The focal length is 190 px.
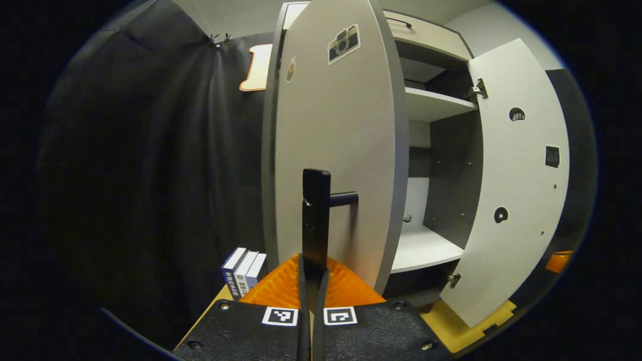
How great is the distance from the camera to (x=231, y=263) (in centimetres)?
45.6

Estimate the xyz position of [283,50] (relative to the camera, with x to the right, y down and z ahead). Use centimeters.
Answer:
(-6.6, -27.4, 26.8)

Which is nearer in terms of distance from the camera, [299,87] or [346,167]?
[346,167]

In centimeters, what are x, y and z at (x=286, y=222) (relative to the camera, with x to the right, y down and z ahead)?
(-5.1, 7.1, 26.9)

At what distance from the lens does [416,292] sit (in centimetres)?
46.9

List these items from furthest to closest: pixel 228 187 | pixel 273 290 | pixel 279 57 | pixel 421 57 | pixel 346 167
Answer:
pixel 228 187 → pixel 421 57 → pixel 279 57 → pixel 346 167 → pixel 273 290

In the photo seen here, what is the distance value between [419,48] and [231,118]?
759 mm

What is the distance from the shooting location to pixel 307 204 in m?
0.11

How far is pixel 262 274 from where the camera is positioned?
48.8 cm

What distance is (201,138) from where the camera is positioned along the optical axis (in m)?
0.68

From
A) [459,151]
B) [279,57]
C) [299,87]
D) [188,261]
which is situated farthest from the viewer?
[188,261]

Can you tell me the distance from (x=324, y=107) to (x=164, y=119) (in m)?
0.60

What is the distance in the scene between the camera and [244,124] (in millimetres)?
724

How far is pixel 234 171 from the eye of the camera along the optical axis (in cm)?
74.0

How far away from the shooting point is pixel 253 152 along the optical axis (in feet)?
2.43

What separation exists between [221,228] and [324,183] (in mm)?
831

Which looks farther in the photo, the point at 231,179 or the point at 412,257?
the point at 231,179

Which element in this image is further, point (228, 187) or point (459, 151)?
point (228, 187)

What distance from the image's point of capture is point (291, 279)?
100 millimetres

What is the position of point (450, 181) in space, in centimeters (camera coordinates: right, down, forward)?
(40.5, 1.0, 49.0)

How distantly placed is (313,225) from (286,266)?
41 mm

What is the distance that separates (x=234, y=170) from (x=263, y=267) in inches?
18.08

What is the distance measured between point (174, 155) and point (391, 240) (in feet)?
2.29
